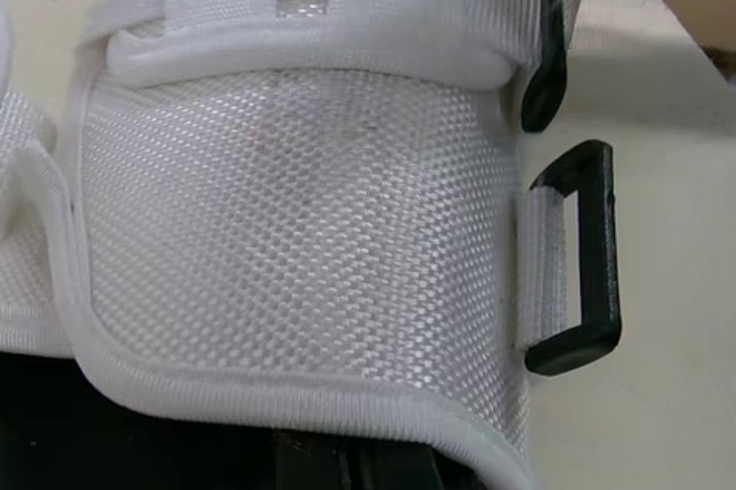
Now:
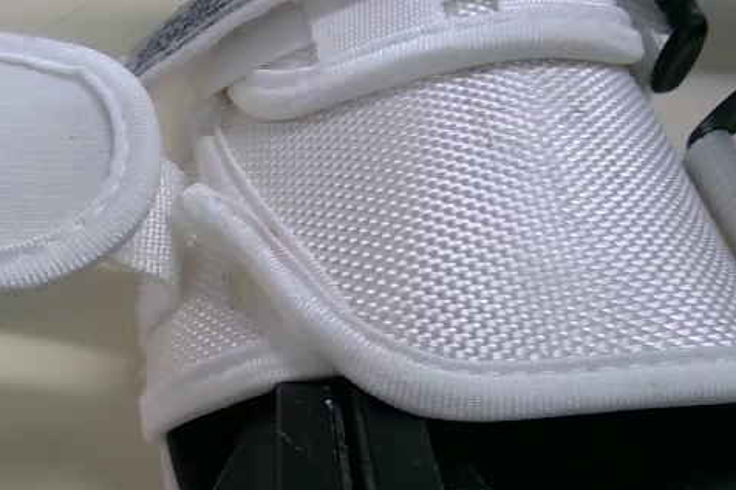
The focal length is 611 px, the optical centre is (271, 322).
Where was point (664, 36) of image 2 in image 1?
moved
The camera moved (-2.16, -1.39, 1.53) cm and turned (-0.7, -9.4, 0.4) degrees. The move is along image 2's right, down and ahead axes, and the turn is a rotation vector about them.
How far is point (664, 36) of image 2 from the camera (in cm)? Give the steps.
Same point in image 1: it moved, so can't triangulate
Estimated depth ≈ 9.1 cm
